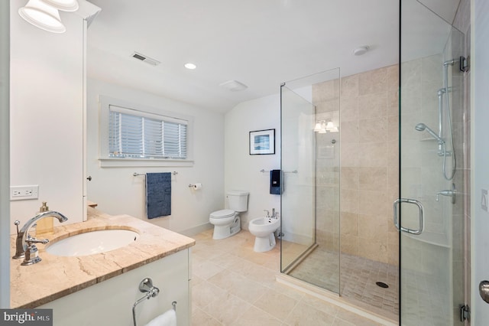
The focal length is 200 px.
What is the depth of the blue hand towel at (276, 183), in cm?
311.3
